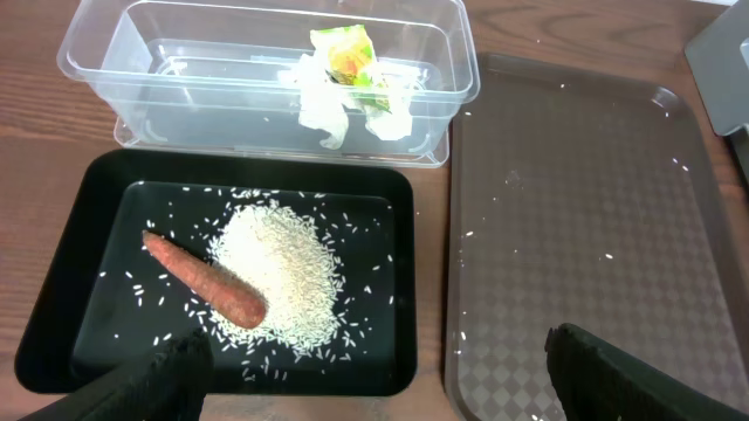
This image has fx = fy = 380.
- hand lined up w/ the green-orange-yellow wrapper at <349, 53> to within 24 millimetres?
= No
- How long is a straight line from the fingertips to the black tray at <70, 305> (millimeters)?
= 307
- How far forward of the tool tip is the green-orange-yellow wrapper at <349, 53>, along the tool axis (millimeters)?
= 339
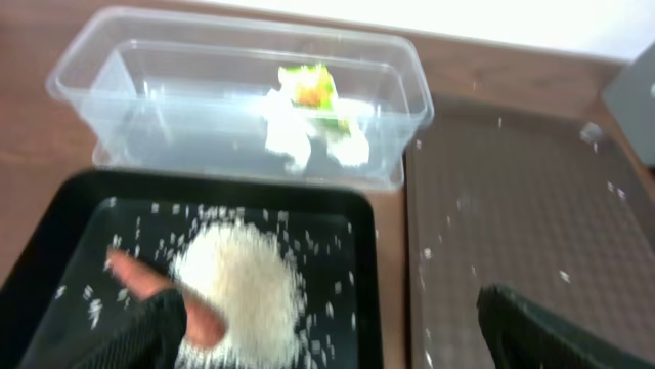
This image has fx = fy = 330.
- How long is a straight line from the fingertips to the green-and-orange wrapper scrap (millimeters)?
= 315
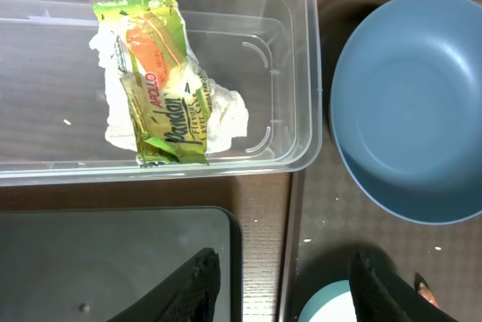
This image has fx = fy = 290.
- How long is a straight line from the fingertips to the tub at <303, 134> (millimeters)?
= 101
